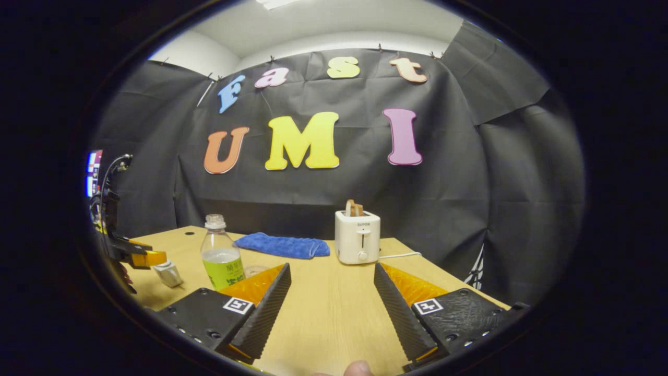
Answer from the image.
In this image, the depth of pixel 301,107 is roughly 70 centimetres.
Of pixel 301,312 and pixel 258,160, nearest the camera position is pixel 301,312.
The distance of pixel 238,134 from pixel 301,107 is about 37 centimetres.
